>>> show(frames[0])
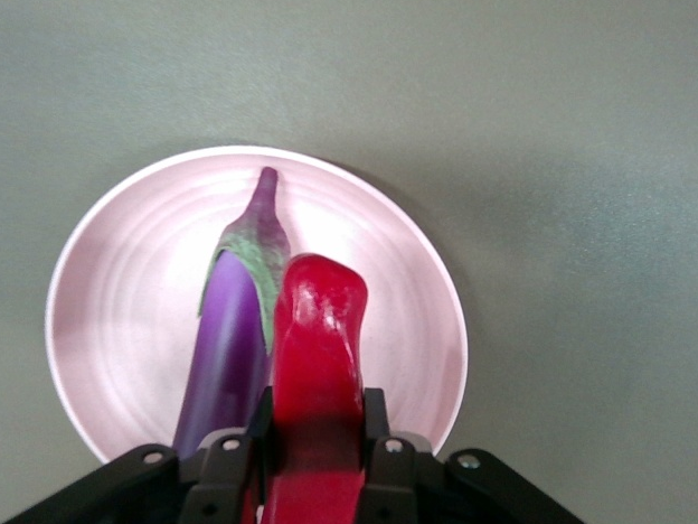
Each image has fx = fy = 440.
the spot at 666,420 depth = 232 millimetres
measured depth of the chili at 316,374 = 127 millimetres
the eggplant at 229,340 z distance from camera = 171 millimetres
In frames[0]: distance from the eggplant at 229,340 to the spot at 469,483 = 105 millimetres
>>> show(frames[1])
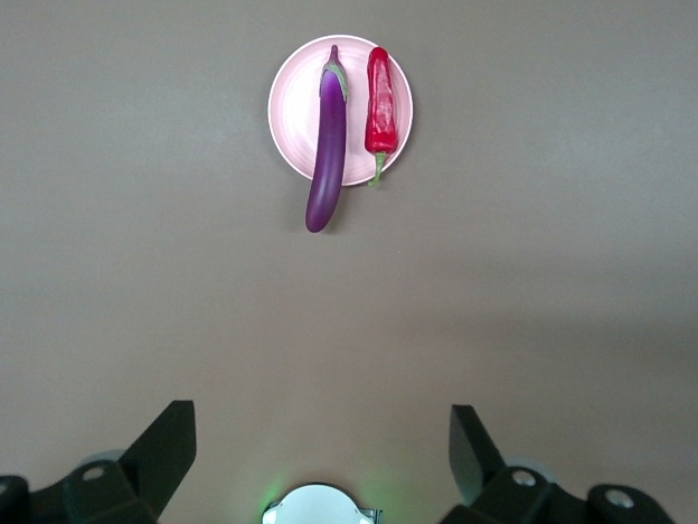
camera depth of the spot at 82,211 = 655 millimetres
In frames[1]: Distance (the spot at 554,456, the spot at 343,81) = 663 millimetres
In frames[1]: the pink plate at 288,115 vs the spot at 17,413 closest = the pink plate at 288,115
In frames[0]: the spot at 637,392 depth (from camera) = 228 millimetres
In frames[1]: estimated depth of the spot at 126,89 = 621 millimetres
